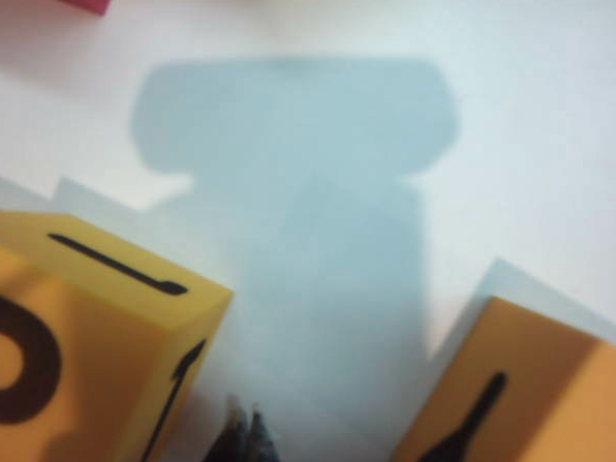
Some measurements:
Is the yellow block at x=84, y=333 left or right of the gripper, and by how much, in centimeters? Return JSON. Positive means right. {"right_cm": -2.5}
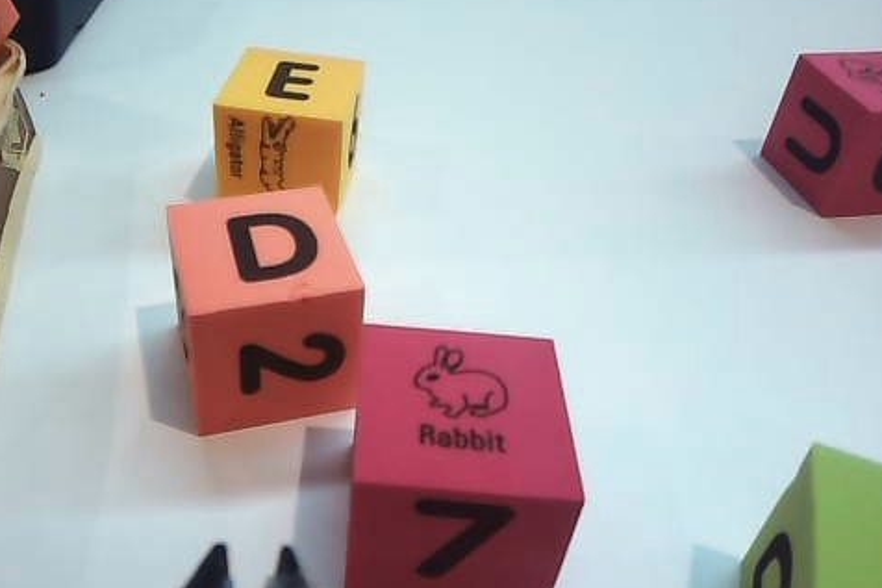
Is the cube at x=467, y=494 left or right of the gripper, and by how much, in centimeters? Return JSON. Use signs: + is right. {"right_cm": 3.8}
